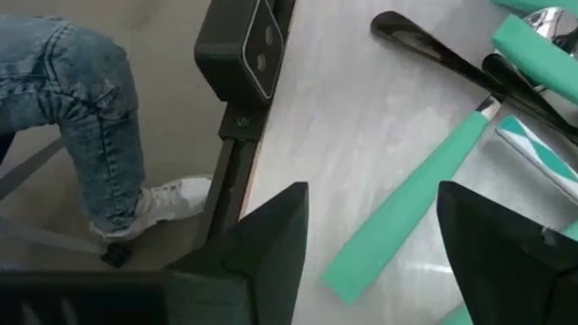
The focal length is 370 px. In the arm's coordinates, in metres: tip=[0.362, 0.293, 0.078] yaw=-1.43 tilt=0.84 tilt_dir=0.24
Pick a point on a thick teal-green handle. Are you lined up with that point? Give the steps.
Thick teal-green handle: pixel (366, 254)
Where the gripper would land if it went straight down: (376, 237)
Error right in the image ≈ -0.004 m
Error up in the image ≈ -0.007 m
Image right, in the arm's axes = (cos(yaw), sin(yaw)) = (cos(-1.43), sin(-1.43)) = (0.140, -0.990)
Image up, in the arm's axes = (-sin(yaw), cos(yaw)) = (0.990, 0.140)
Move = error right × image right + error up × image up = -0.004 × (0.140, -0.990) + (-0.007) × (0.990, 0.140) = (-0.007, 0.003) m
Target = tip + move = (0.362, 0.293) + (-0.007, 0.003) = (0.355, 0.296) m
Length of the move = √((-0.007)² + 0.003²) = 0.008 m
Lined up (within 0.02 m)? 0.008 < 0.02, so yes
